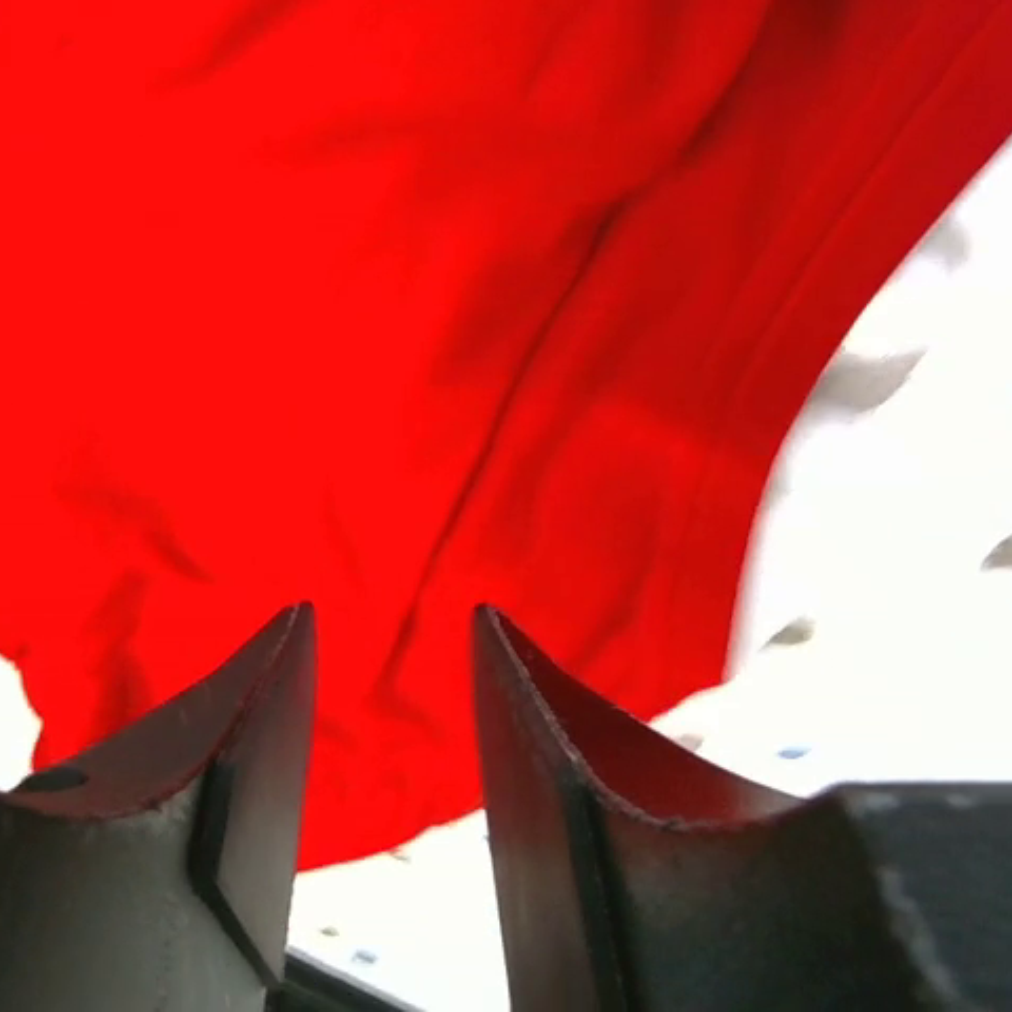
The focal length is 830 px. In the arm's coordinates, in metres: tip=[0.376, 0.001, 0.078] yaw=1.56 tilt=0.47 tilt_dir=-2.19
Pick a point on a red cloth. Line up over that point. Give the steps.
Red cloth: pixel (232, 317)
Going straight down, the gripper lands at: (497, 449)
Gap right in the image ≈ -0.069 m
Gap up in the image ≈ 0.023 m
Image right, in the arm's axes = (cos(yaw), sin(yaw)) = (cos(1.56), sin(1.56)) = (0.011, 1.000)
Image up, in the arm's axes = (-sin(yaw), cos(yaw)) = (-1.000, 0.011)
Move = gap right × image right + gap up × image up = -0.069 × (0.011, 1.000) + 0.023 × (-1.000, 0.011) = (-0.024, -0.069) m
Target = tip + move = (0.376, 0.001) + (-0.024, -0.069) = (0.352, -0.068) m
Length of the move = √((-0.024)² + (-0.069)²) = 0.073 m
Lined up before moving (within 0.02 m)? 0.073 ≥ 0.02, so no
